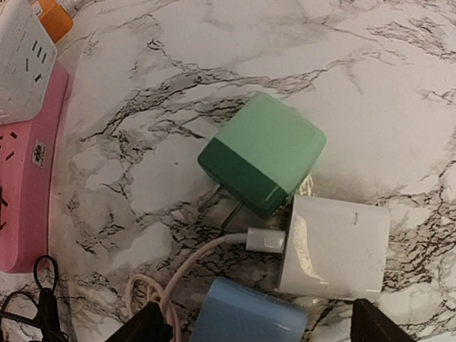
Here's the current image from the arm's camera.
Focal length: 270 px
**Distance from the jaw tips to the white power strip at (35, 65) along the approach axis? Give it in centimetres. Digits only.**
6.4

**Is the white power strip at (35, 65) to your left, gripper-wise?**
yes

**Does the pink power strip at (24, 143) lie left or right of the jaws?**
left

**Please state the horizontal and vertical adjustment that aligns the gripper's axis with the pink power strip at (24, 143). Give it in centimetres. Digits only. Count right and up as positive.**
(-13.7, 5.5)

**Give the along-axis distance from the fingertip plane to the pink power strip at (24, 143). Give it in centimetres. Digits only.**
5.4

